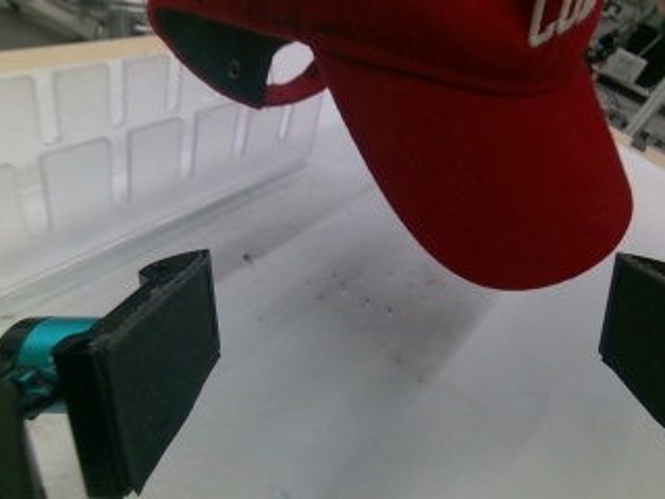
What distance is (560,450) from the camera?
0.730 feet

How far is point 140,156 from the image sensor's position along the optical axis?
0.235 m

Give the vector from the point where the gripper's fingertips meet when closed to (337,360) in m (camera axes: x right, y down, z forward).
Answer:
(-0.015, 0.050, 0.121)

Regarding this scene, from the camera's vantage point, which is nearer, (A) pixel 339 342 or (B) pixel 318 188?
(A) pixel 339 342

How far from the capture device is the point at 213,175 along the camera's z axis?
0.287 meters

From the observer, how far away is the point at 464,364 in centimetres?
24.9

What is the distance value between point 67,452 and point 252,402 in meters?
0.072

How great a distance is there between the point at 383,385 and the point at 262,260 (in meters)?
0.101

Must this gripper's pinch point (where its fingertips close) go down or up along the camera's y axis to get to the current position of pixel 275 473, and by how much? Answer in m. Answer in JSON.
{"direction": "down", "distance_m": 0.086}

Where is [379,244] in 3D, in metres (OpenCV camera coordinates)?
(0.032, -0.004, 0.305)

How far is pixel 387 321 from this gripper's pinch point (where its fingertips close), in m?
0.151

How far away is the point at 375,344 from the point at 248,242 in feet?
0.325

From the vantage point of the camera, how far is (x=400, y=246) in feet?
1.012

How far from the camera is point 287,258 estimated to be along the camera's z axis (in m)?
0.277

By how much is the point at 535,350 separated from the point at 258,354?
0.165 meters

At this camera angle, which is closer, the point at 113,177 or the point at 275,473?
the point at 275,473

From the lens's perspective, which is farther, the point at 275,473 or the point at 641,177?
the point at 641,177

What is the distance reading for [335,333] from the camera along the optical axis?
0.804 feet

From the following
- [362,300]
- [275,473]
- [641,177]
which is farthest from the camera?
[641,177]

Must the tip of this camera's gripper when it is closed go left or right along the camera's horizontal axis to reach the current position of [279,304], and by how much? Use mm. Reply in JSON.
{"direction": "left", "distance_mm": 46}

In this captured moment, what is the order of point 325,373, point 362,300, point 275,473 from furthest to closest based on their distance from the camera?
point 362,300 > point 325,373 > point 275,473

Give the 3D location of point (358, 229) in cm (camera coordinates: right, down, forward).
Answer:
(1.8, -1.4, 31.1)

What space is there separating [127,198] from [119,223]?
1.6 cm

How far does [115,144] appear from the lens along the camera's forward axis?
22.0 cm

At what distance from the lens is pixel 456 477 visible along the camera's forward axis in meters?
0.203

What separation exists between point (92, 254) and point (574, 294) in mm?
310

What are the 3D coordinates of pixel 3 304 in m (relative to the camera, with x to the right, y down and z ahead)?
(-0.152, 0.025, 0.218)
